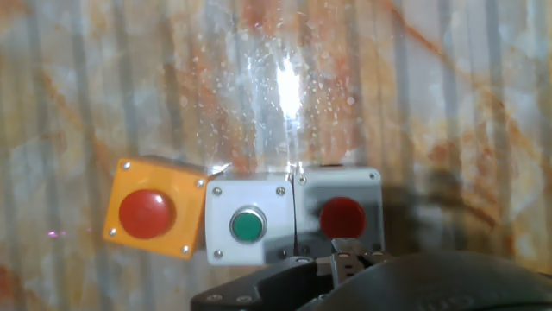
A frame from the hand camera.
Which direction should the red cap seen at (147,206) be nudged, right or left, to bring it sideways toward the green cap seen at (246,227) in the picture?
right
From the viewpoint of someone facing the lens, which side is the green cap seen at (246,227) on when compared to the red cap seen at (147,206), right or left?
left
